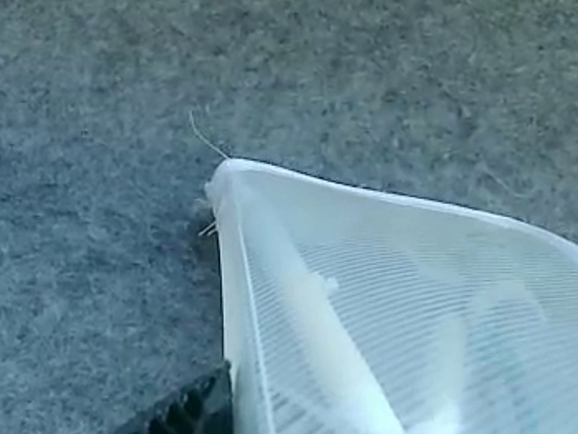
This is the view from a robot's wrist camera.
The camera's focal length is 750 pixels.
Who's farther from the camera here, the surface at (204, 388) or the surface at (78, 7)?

the surface at (78, 7)

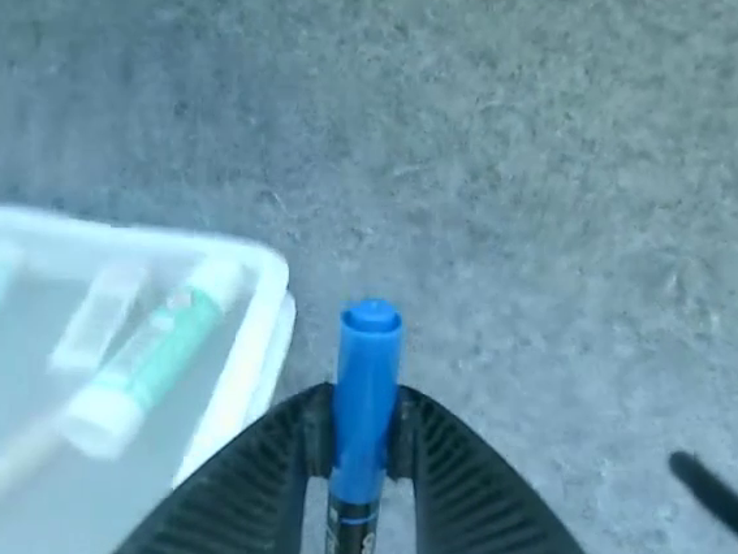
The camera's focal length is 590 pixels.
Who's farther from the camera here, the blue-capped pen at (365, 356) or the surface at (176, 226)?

the surface at (176, 226)

